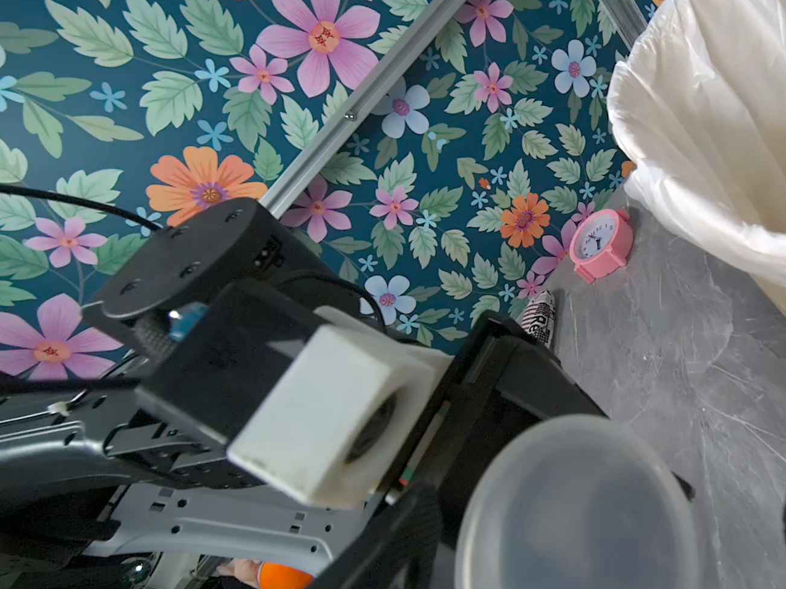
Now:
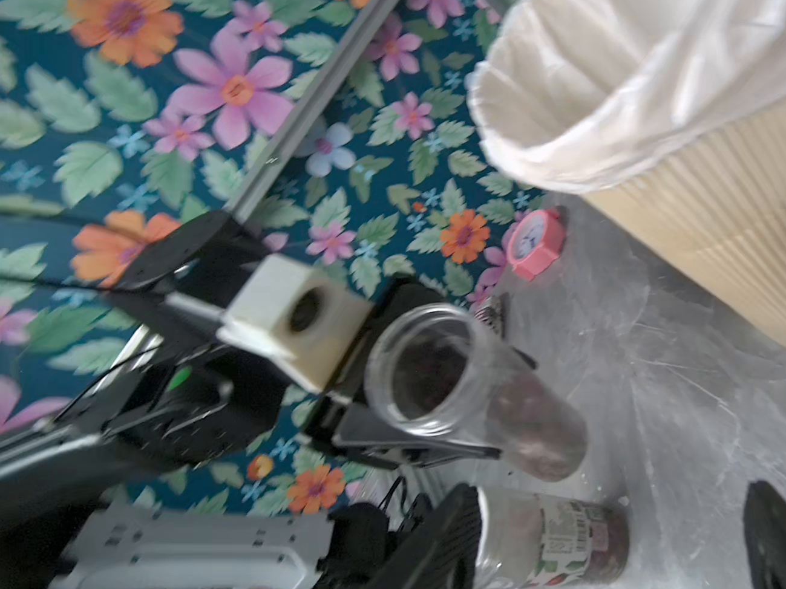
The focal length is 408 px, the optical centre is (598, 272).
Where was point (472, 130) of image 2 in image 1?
[549, 111]
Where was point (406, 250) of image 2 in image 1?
[466, 226]
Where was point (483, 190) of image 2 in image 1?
[551, 175]
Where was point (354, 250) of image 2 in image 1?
[415, 218]
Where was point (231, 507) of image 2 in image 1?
hidden
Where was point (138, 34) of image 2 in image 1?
out of view
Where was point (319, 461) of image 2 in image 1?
hidden
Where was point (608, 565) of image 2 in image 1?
out of view
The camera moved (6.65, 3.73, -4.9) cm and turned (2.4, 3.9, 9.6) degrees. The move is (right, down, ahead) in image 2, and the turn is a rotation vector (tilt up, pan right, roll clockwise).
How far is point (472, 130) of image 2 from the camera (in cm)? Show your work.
Match in image 1: (549, 111)
Lens distortion: small, but non-square pixels can throw off triangulation
Estimated depth ≈ 78.9 cm
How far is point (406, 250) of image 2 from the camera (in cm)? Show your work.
Match in image 1: (466, 226)
Lens distortion: small
Without the rotation = (466, 226) rotated by (-2.4, -3.9, -9.6) degrees = (431, 268)
Disparity in x = 431 - 406 = 25 px
Pixels from centre = 431 - 598 = -167 px
Depth = (focal length * move right - pixels from centre * move ahead) / disparity = (408 * 6.65 - (-167) * (-4.9)) / 25 = (2713.2 - 818.3) / 25 = 1894.9 / 25 = 75.8 cm
